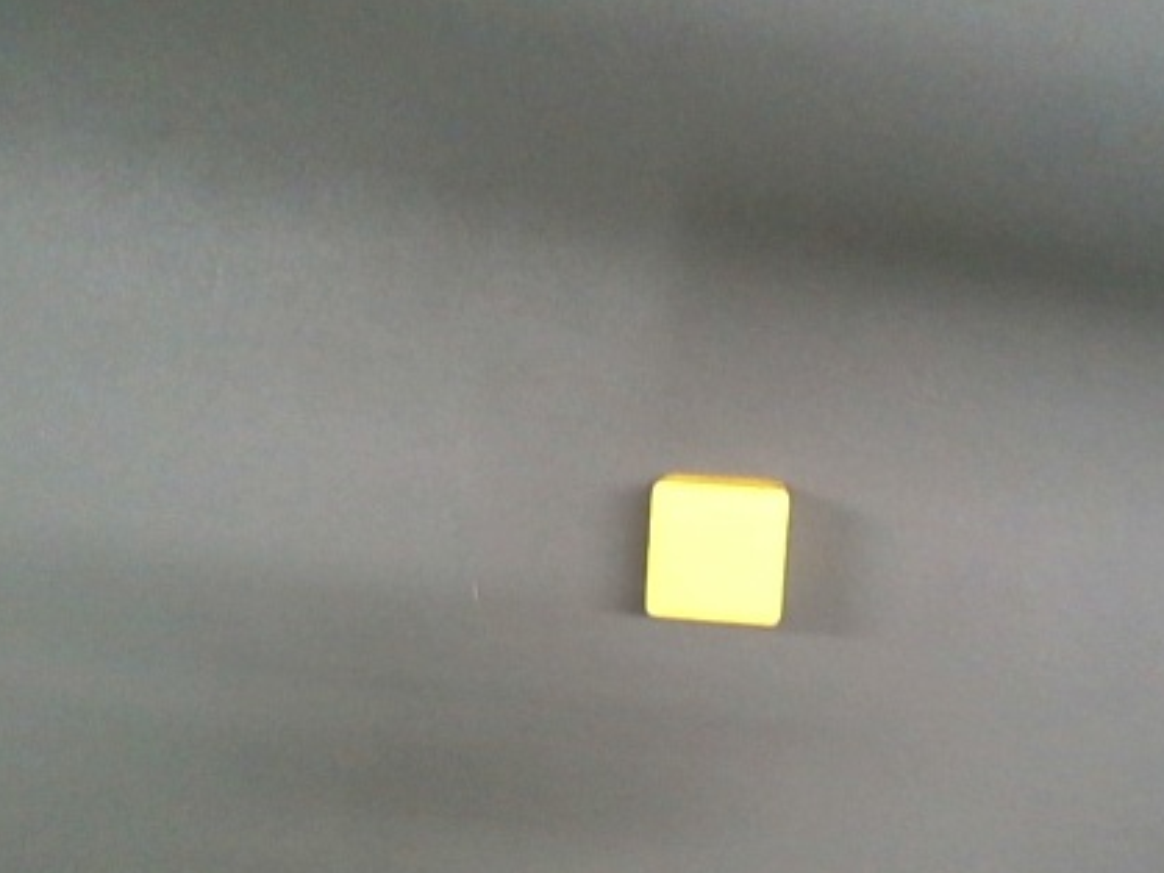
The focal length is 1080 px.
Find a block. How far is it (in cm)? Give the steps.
Position in the image: (718, 529)
Edges: (712, 620), (722, 476)
Apparent span = sqrt((722 - 712)^2 + (620 - 476)^2) = 144 px
Actual span ≈ 5.3 cm
Distance = focal length * actual span / apparent span = 1080 * 5.3 / 144 = 39.8 cm
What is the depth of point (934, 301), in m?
0.432
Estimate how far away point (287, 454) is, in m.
0.442
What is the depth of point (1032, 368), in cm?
43.5
